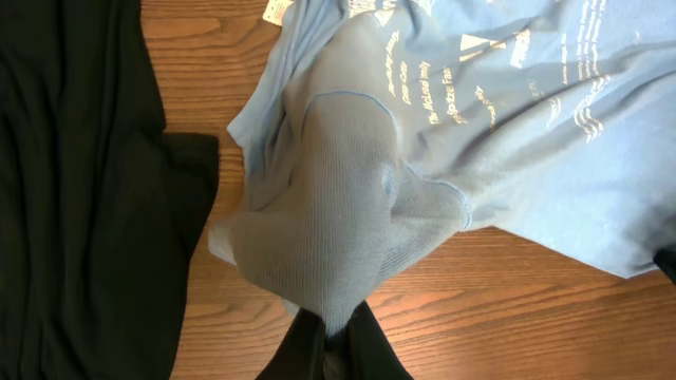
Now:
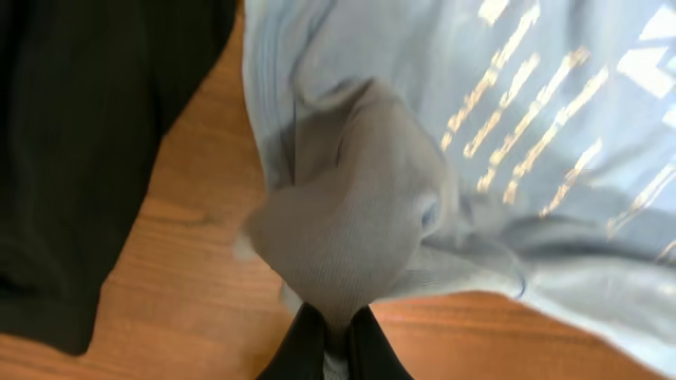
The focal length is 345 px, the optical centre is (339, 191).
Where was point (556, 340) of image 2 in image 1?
[512, 319]
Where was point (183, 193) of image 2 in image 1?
[210, 293]
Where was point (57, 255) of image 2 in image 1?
[132, 367]
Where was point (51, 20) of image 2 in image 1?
[110, 210]
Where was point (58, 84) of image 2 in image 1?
[119, 246]
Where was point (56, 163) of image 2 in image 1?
[123, 298]
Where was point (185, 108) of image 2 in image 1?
[199, 236]
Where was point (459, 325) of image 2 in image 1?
[436, 330]
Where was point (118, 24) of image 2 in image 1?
[150, 200]
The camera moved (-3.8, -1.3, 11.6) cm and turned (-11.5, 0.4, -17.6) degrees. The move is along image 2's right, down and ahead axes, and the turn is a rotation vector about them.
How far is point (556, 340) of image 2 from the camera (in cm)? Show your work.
In image 1: (512, 319)
Lens distortion: small
Without the rotation = (512, 319) rotated by (11.5, -0.4, 17.6) degrees = (465, 287)
Shift in x = 465 - 556 = -91 px
Pixels from centre = 465 - 339 = 126 px
Depth = (focal length * move right - pixels from centre * move ahead) / shift = (345 * (-3.8) - 126 * 11.6) / (-91) = (-1311 - 1461.6) / (-91) = -2772.6 / (-91) = 30.5 cm
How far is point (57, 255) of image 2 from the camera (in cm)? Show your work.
In image 1: (132, 367)
Lens distortion: small
Without the rotation = (132, 367) rotated by (11.5, -0.4, 17.6) degrees = (110, 223)
Shift in x = 110 - 57 = 53 px
Pixels from centre = 110 - 339 = -229 px
Depth = (focal length * move right - pixels from centre * move ahead) / shift = (345 * (-3.8) - (-229) * 11.6) / 53 = (-1311 - (-2656.4)) / 53 = 1345.4 / 53 = 25.4 cm
